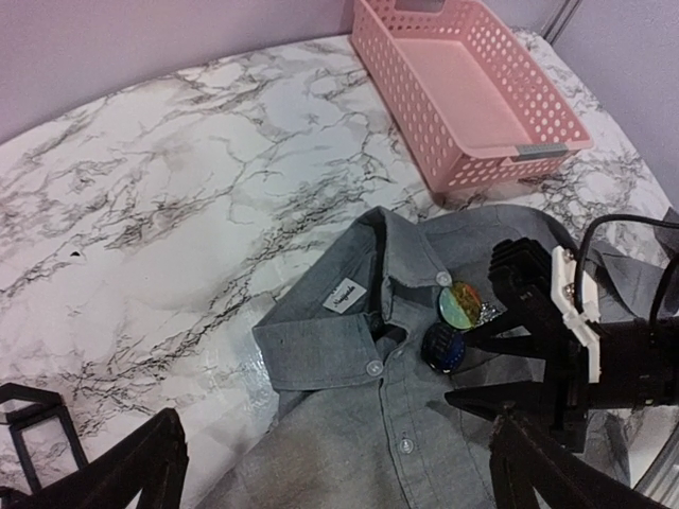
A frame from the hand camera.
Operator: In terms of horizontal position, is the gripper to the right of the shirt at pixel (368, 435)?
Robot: No
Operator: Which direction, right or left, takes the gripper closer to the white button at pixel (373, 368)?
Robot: Right
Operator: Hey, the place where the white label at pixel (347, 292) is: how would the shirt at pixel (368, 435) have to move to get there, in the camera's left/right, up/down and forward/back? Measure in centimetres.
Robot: 1.5 cm to the left / 10.2 cm up / 6.2 cm forward
